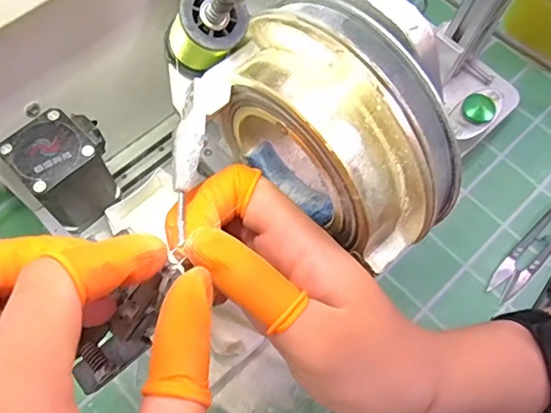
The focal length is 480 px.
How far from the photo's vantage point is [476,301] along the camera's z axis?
0.353 m

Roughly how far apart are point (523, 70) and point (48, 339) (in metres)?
0.437

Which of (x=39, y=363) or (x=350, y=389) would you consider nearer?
(x=39, y=363)

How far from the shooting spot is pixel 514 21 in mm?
427

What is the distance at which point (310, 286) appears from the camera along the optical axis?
19.4 cm

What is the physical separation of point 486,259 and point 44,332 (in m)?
0.329

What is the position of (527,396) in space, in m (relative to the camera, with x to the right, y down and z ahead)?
(0.116, 0.088, 0.222)

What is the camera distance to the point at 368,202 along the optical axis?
18.3cm

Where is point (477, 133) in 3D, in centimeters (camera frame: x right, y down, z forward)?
(14.5, -5.2, 35.7)

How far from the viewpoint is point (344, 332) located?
7.12 inches

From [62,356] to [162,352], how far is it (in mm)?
36

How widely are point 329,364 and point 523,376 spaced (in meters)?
0.103

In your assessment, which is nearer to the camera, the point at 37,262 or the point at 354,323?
the point at 37,262

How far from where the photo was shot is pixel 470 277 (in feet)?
1.179

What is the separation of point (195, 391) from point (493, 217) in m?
0.308

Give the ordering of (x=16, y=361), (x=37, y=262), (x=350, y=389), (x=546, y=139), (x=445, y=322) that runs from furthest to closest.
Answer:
(x=546, y=139)
(x=445, y=322)
(x=350, y=389)
(x=37, y=262)
(x=16, y=361)

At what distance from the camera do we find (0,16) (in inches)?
7.21

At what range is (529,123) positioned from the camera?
0.416m

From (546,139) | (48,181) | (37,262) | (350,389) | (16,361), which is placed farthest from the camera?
(546,139)

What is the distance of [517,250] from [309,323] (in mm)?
256

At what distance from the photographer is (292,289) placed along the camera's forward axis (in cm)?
19.0

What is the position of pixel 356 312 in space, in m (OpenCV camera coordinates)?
(0.031, 0.042, 0.187)

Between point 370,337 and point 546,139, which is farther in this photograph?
point 546,139
